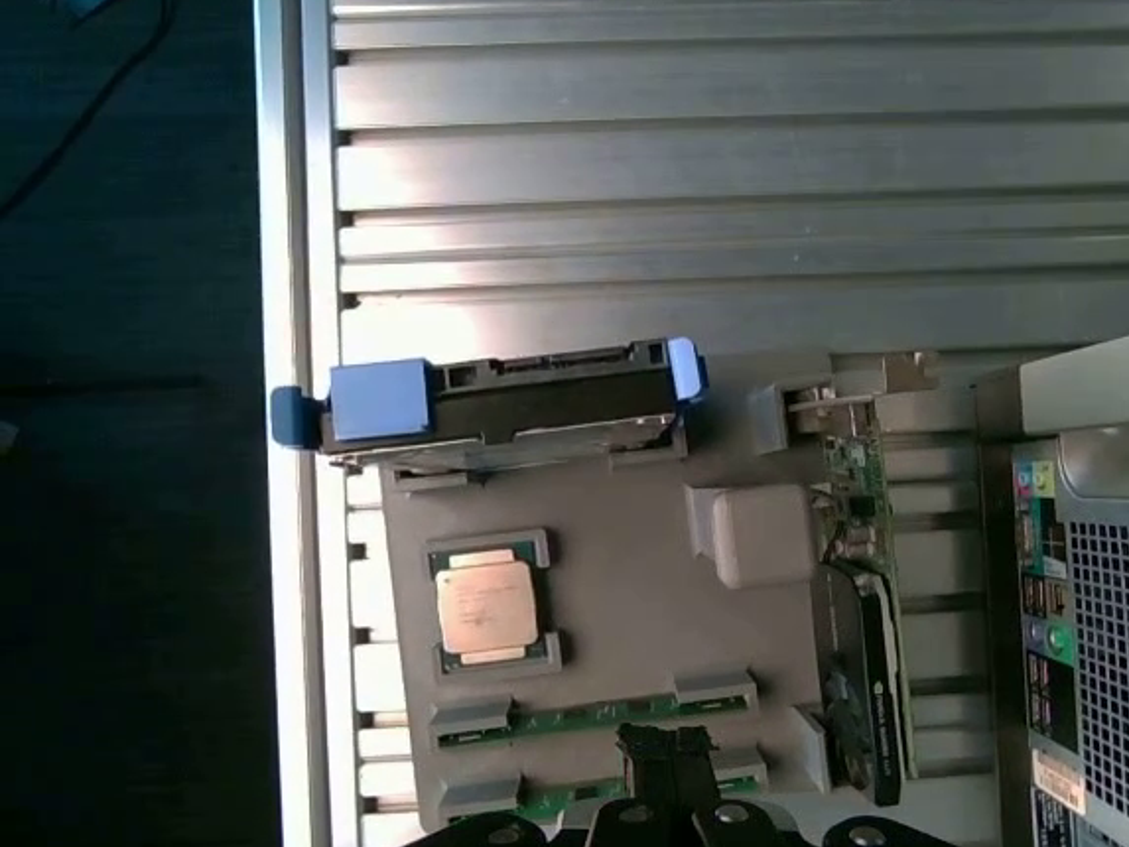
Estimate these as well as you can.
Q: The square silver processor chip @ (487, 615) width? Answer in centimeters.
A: 4.2
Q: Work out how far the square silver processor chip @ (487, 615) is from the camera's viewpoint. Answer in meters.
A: 0.346
